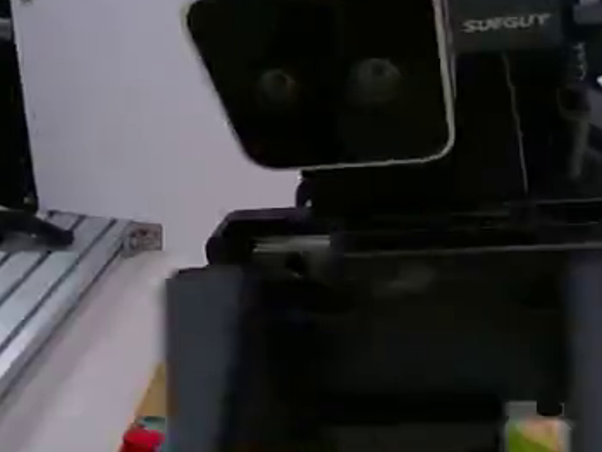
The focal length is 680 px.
Weighing point <207, 289> against point <55, 169> for camera distance, the nearer is point <207, 289>.
Between point <143, 409> and point <458, 19>, the one closer to the camera is point <458, 19>.
Looking at point <85, 78> and point <203, 43>, the camera sits closer to point <203, 43>.
